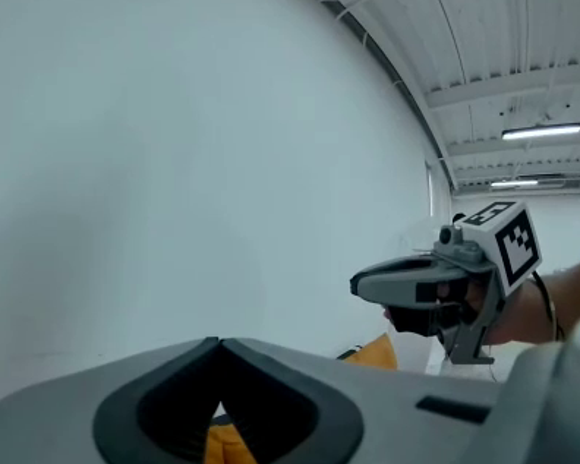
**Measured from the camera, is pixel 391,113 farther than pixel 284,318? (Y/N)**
Y

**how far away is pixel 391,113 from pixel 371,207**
approximately 42.1 inches

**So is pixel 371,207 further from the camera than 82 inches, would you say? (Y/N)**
N

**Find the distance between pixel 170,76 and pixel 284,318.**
approximately 31.5 inches

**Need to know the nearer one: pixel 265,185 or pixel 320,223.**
pixel 265,185

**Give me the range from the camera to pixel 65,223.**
approximately 10.8 inches

